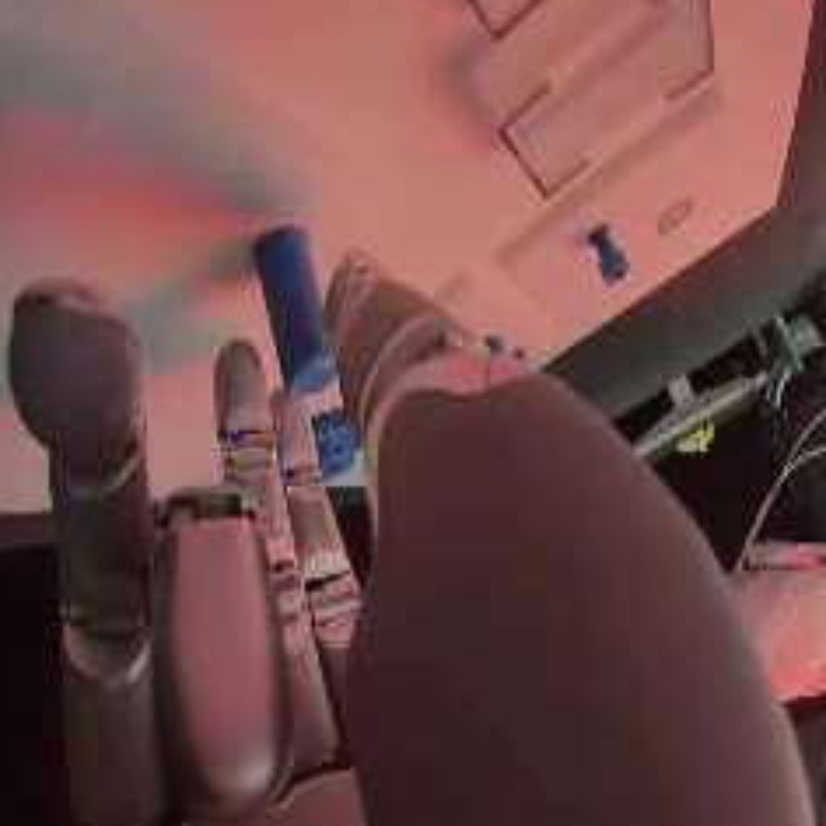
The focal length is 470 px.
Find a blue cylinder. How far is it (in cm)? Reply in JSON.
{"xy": [285, 257], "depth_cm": 12.1}
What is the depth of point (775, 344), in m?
1.135
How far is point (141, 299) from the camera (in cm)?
12.7
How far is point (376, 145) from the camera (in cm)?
12.4
